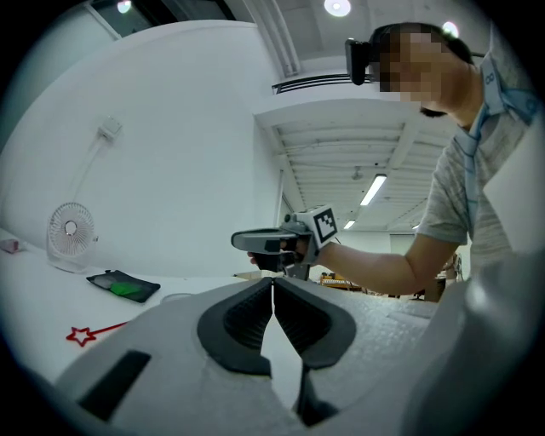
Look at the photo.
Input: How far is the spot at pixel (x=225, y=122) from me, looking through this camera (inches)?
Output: 33.2
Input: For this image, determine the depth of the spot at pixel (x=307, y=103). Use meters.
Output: 1.052
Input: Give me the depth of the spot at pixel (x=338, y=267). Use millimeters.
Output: 231
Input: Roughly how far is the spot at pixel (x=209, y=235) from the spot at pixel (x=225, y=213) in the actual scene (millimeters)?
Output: 212
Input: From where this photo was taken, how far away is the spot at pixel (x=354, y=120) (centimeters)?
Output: 127.7
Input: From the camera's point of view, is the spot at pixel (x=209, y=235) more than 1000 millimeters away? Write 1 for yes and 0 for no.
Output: 0
